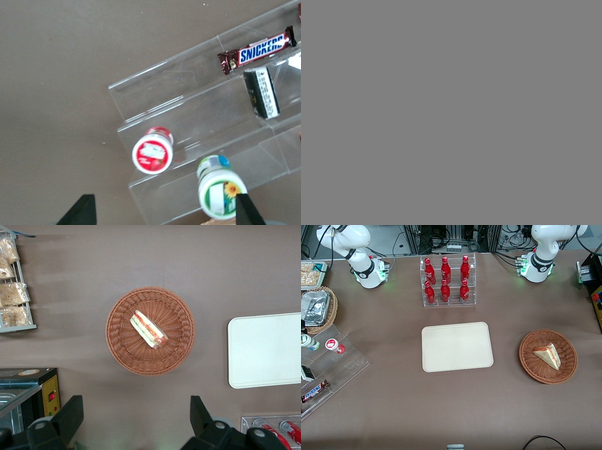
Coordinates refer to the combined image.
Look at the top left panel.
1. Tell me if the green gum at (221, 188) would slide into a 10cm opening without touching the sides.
Yep.
